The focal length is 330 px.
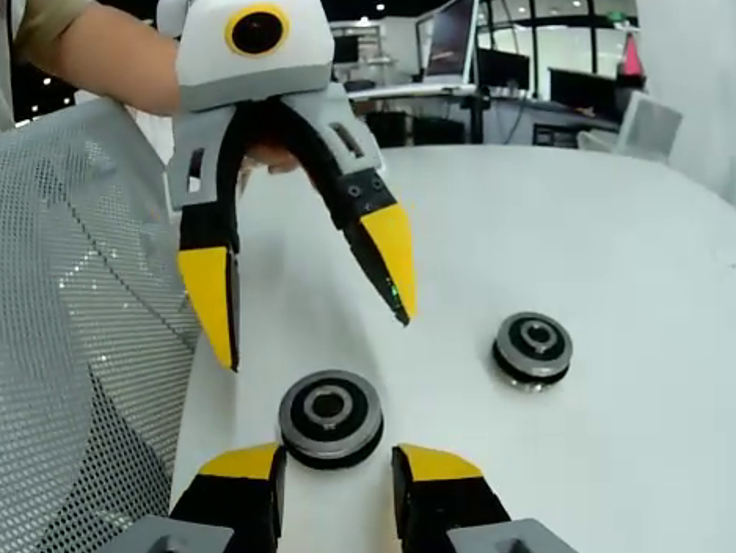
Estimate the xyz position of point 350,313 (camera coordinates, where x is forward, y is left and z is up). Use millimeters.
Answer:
(200, 10, -22)

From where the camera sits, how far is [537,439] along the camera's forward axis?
0.122m

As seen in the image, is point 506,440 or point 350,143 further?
point 350,143

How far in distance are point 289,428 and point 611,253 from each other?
0.302 meters

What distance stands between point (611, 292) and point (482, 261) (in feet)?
0.355

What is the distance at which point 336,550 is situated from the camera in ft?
0.291

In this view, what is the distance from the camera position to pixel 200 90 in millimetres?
125

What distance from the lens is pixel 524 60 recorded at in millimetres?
1882

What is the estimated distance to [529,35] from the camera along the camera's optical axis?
2.623 metres

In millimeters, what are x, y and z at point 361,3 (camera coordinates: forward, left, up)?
(3276, -13, 3552)

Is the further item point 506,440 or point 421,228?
point 421,228

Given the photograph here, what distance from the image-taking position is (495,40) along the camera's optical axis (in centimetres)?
310.4

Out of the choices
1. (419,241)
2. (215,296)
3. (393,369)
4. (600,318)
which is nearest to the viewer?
(215,296)

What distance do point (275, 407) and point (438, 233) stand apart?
0.201 m

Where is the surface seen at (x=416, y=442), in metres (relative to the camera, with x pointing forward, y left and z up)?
(0.127, -0.022, -0.069)

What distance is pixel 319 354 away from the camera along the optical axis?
0.172 metres

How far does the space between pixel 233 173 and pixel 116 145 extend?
151 mm

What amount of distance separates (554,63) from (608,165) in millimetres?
3116

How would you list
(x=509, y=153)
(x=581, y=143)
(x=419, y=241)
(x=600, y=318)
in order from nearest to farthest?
(x=600, y=318) < (x=419, y=241) < (x=509, y=153) < (x=581, y=143)

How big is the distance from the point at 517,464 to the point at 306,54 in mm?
203

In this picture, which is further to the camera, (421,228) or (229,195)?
(421,228)

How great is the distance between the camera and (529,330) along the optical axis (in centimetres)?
15.3

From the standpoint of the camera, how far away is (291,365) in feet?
0.545
